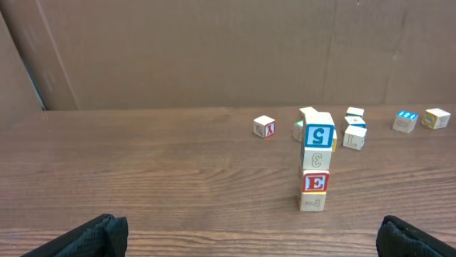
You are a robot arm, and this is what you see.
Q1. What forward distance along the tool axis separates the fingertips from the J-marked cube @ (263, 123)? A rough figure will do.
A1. 37 cm

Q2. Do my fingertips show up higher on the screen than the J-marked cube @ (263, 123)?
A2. no

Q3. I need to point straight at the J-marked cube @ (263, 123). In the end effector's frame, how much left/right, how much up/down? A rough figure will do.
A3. 4 cm to the right; 11 cm down

